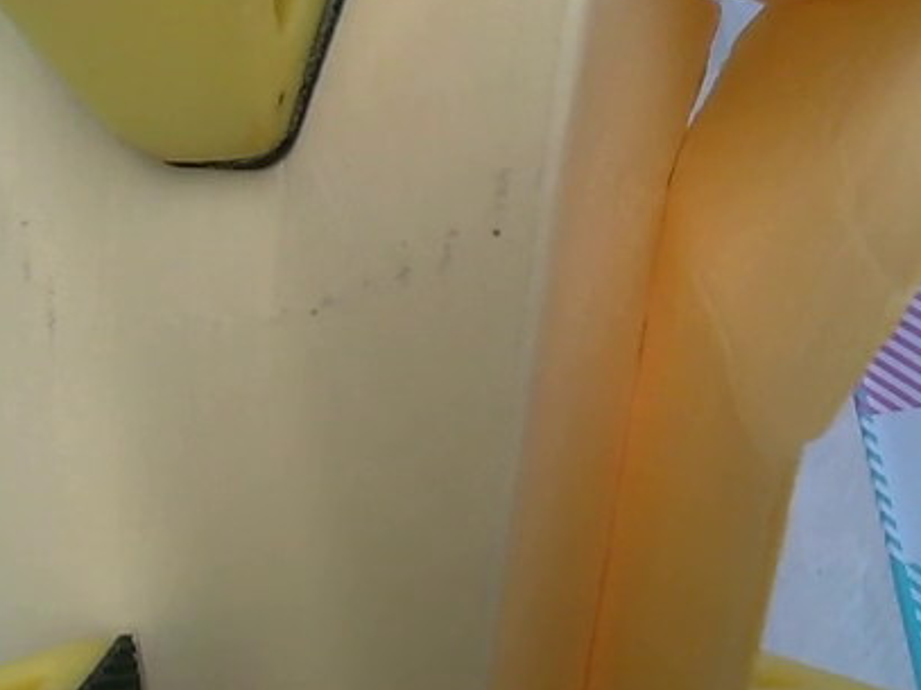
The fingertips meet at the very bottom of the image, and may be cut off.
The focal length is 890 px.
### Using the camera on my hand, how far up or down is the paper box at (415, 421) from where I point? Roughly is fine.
36 millimeters up

